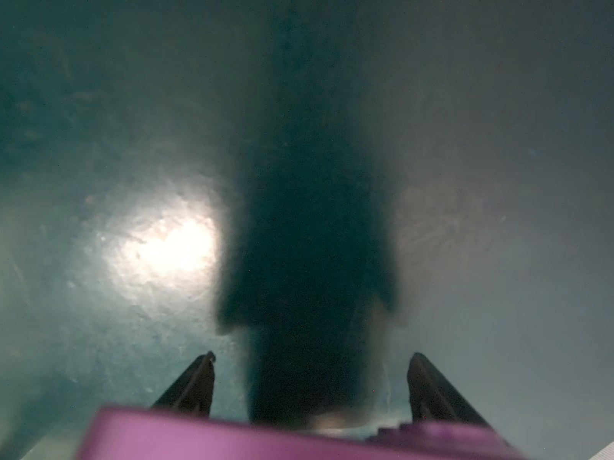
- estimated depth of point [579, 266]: 9.0cm
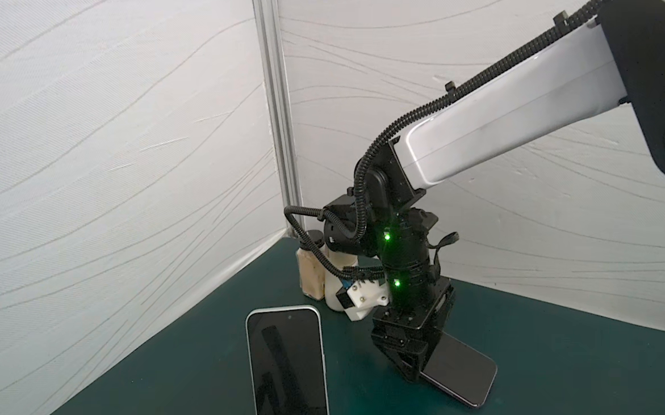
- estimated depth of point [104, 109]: 51.9cm
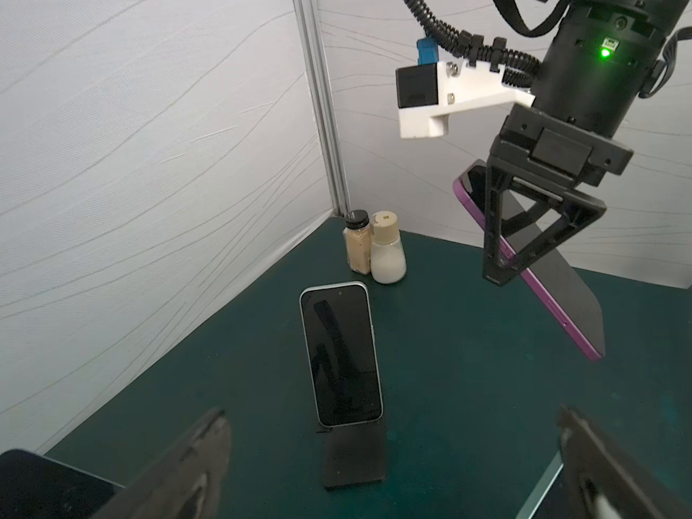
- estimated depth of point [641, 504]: 6.3cm
